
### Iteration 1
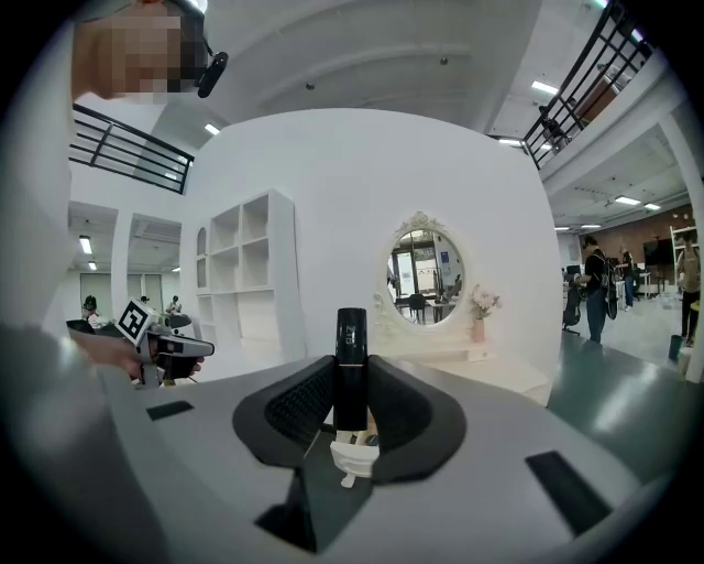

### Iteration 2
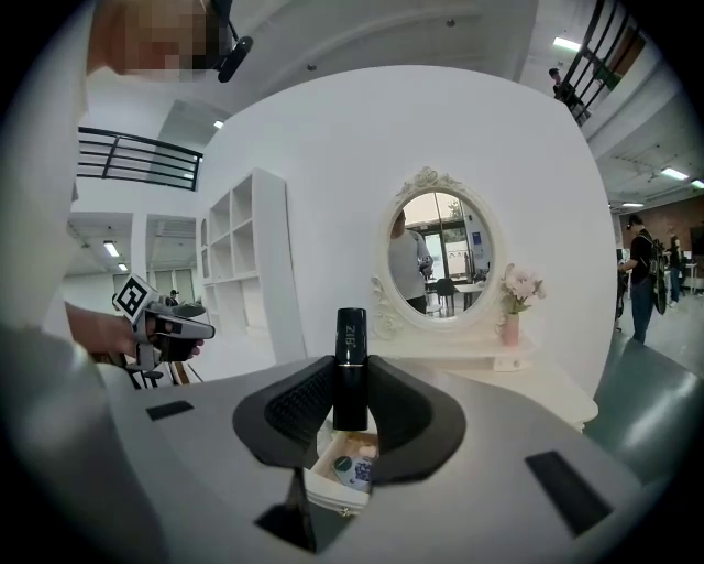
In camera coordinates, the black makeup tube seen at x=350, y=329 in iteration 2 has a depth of 0.110 meters.
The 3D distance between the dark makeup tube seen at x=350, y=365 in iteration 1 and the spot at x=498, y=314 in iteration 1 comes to 1.080 meters.
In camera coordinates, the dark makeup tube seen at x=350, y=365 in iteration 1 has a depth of 0.098 meters.
